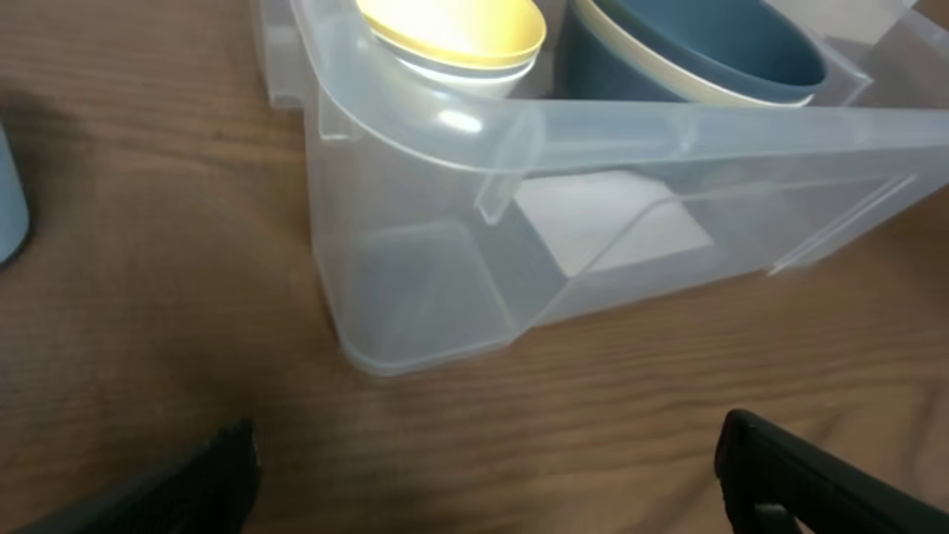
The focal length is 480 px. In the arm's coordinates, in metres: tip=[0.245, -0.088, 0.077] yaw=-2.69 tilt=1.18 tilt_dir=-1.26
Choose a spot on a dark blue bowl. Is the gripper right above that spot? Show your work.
Dark blue bowl: pixel (730, 39)
Going straight down, the gripper lands at: (388, 530)
Offset right in the image ≈ 0.199 m
Offset up in the image ≈ 0.329 m
Image right, in the arm's axes = (cos(yaw), sin(yaw)) = (cos(-2.69), sin(-2.69)) = (-0.900, -0.436)
Image up, in the arm's axes = (-sin(yaw), cos(yaw)) = (0.436, -0.900)
Move = offset right × image right + offset up × image up = 0.199 × (-0.900, -0.436) + 0.329 × (0.436, -0.900) = (-0.036, -0.383) m
Goal = tip + move = (0.245, -0.088) + (-0.036, -0.383) = (0.209, -0.471) m
Length of the move = √((-0.036)² + (-0.383)²) = 0.385 m
Lined up (within 0.02 m)? 0.385 ≥ 0.02, so no
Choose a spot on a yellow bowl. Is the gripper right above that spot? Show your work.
Yellow bowl: pixel (476, 34)
Going straight down, the gripper lands at: (388, 530)
Offset right in the image ≈ 0.012 m
Offset up in the image ≈ 0.279 m
Image right, in the arm's axes = (cos(yaw), sin(yaw)) = (cos(-2.69), sin(-2.69)) = (-0.900, -0.436)
Image up, in the arm's axes = (-sin(yaw), cos(yaw)) = (0.436, -0.900)
Move = offset right × image right + offset up × image up = 0.012 × (-0.900, -0.436) + 0.279 × (0.436, -0.900) = (0.111, -0.256) m
Goal = tip + move = (0.245, -0.088) + (0.111, -0.256) = (0.356, -0.344) m
Length of the move = √(0.111² + (-0.256)²) = 0.279 m
Lined up (within 0.02 m)? 0.279 ≥ 0.02, so no
